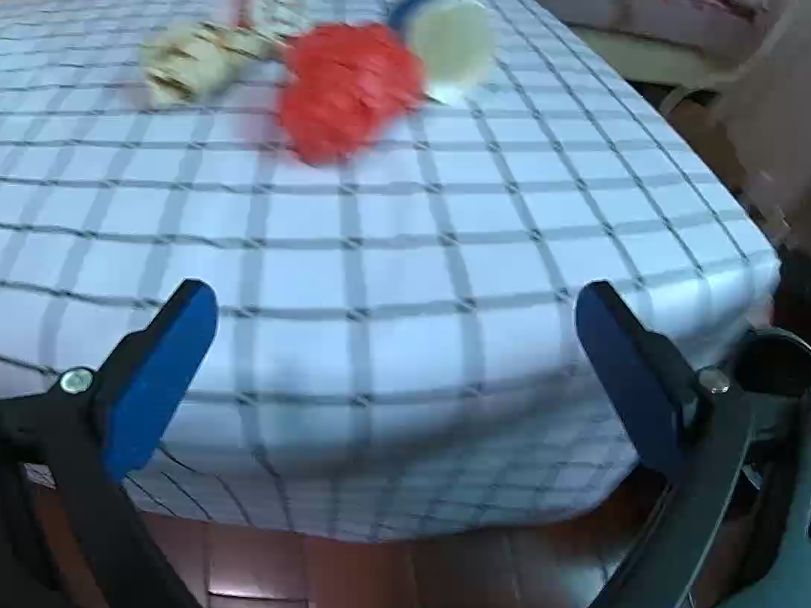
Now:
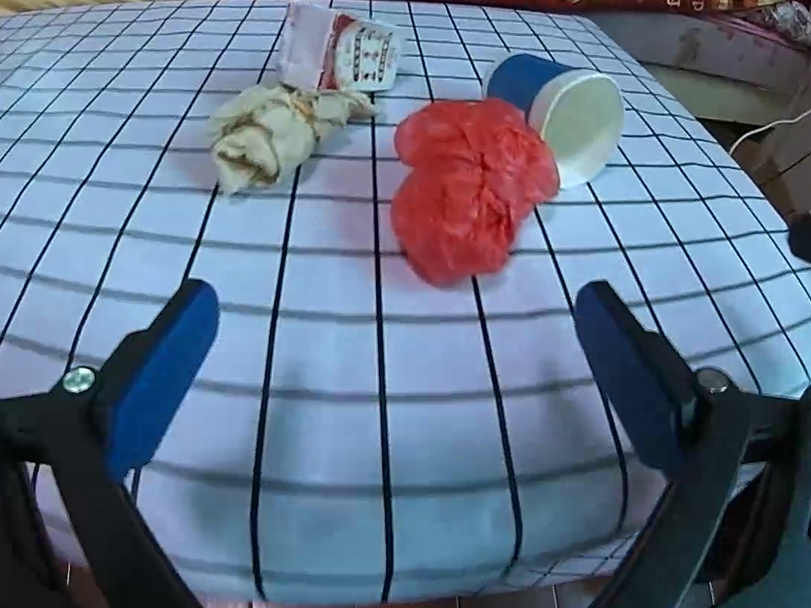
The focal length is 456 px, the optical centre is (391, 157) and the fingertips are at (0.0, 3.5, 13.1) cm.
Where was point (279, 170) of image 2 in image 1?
[199, 89]
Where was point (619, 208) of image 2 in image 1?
[499, 117]
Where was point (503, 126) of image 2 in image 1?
[372, 38]
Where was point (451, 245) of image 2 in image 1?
[322, 129]
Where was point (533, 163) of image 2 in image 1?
[397, 66]
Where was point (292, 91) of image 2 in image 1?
[212, 29]
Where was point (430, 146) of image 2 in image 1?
[310, 56]
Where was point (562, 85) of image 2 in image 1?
[433, 8]
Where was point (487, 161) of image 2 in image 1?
[356, 64]
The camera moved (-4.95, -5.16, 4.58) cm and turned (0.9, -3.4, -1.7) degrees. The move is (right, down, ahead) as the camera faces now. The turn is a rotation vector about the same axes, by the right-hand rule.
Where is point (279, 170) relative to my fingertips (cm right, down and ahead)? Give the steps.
Match in image 1: (199, 89)
Lens distortion: too large to triangulate
Estimated depth ≈ 23.7 cm
Right of the camera ≈ -6.0 cm
Down from the camera ≈ 0.7 cm
Offset = (right, down, depth) - fingertips = (-6.0, 0.7, 23.7) - (0.0, 3.5, 13.1) = (-6.0, -2.8, 10.6) cm
If I closed now, would that point be between the fingertips? no
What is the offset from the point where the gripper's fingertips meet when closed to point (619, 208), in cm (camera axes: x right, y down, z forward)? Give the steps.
Match in image 1: (499, 117)
Lens distortion: too large to triangulate
Estimated depth ≈ 25.7 cm
Right of the camera ≈ 14.1 cm
Down from the camera ≈ 3.2 cm
Offset = (right, down, depth) - fingertips = (14.1, 3.2, 25.7) - (0.0, 3.5, 13.1) = (14.1, -0.3, 12.6) cm
If I closed now, would that point be between the fingertips? no
